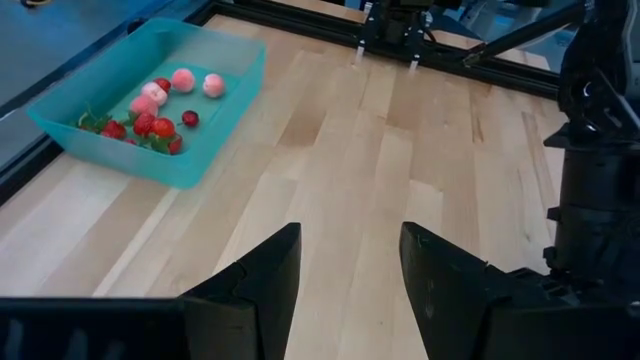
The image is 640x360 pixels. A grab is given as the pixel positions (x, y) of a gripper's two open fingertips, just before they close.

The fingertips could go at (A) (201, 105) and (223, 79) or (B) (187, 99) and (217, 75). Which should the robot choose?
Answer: A

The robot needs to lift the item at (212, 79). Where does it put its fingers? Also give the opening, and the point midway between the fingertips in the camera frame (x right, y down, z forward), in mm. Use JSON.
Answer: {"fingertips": [[196, 93], [232, 90]], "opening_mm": 53, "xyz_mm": [-163, -139, 490]}

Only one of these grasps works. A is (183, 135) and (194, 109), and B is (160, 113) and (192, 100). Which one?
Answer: A

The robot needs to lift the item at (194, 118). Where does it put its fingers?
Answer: [[175, 124], [206, 119]]

